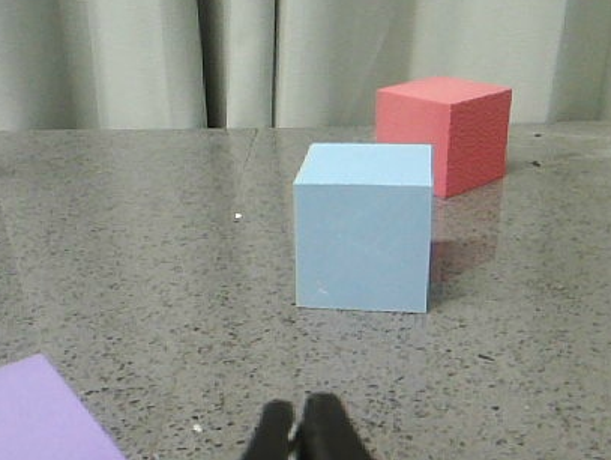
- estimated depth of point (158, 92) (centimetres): 62.6
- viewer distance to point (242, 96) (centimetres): 62.5
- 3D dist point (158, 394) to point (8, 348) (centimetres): 7.9
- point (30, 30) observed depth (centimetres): 62.1
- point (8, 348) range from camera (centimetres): 31.2
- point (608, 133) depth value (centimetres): 58.8
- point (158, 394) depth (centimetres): 27.7
